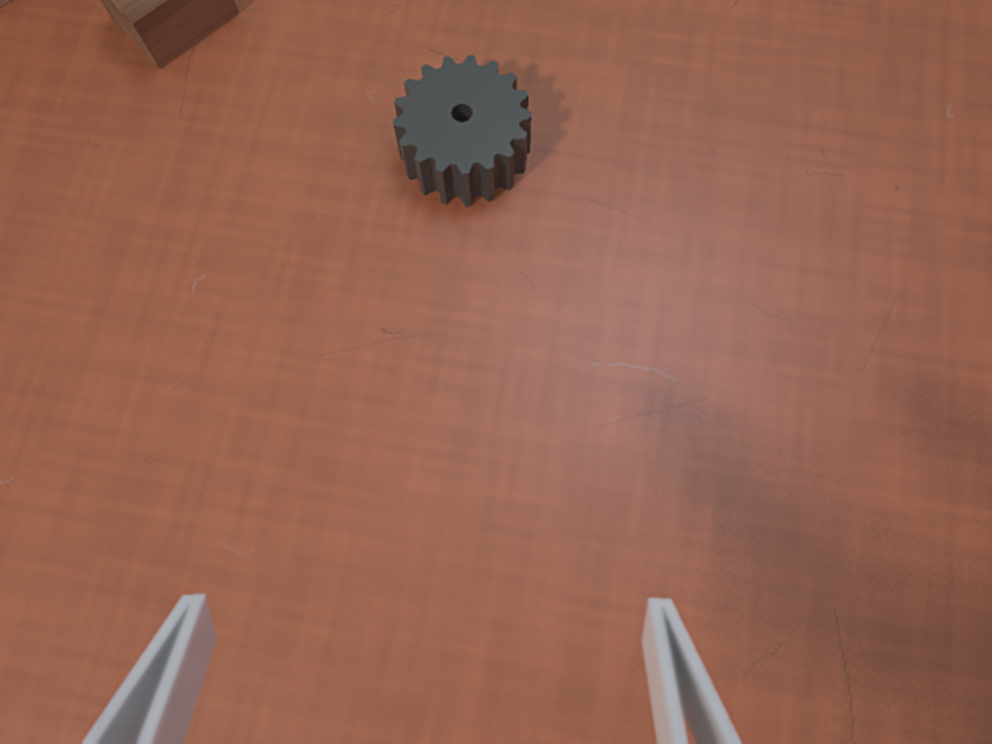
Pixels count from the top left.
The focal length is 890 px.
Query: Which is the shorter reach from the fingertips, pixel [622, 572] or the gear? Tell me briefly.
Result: Nearer: pixel [622, 572]
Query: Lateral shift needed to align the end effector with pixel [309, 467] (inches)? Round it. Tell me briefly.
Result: Looks like 2 in left.
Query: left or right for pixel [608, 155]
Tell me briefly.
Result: Right, as far as I can tell.
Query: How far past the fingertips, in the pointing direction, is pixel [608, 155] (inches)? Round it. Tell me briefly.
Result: Roughly 8 in.
